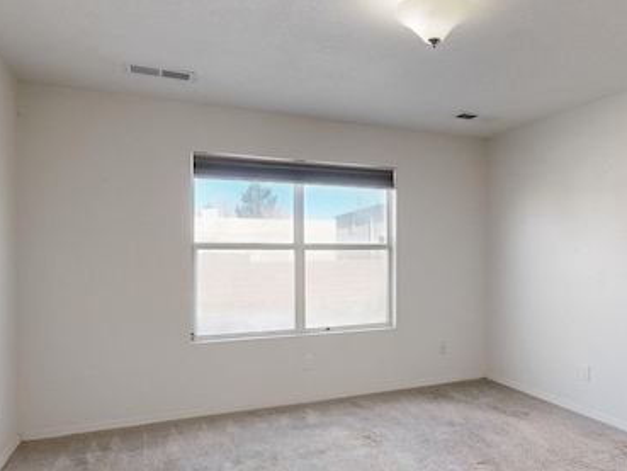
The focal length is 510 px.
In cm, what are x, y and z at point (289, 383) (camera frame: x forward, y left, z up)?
(452, 18, -129)

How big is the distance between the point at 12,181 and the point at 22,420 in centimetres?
167

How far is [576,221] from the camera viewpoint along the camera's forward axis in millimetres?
3973

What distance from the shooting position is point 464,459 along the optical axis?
3.13 meters

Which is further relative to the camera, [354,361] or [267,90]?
[354,361]

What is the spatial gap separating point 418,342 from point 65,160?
10.9 feet

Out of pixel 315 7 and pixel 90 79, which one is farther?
pixel 90 79

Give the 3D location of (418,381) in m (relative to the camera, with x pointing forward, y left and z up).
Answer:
(4.89, -1.05, -1.44)

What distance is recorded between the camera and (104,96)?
164 inches

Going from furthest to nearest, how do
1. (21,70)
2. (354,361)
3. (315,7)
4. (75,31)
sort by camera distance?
(354,361), (21,70), (75,31), (315,7)

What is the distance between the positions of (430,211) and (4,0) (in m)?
3.56

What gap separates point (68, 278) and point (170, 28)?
2.08 m

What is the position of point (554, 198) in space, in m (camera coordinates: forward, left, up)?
(4.23, -2.13, 0.33)

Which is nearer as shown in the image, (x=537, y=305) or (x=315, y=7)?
(x=315, y=7)

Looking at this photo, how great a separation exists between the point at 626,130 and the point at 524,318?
1937 mm

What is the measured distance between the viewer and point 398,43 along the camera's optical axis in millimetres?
2957

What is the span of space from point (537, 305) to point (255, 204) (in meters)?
2.69

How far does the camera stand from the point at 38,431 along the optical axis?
396 centimetres

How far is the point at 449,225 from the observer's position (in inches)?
199

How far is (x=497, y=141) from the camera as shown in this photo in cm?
504

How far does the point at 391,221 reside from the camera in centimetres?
493

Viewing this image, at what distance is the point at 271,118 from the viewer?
4551 millimetres

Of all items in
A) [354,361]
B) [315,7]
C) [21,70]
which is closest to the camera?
[315,7]
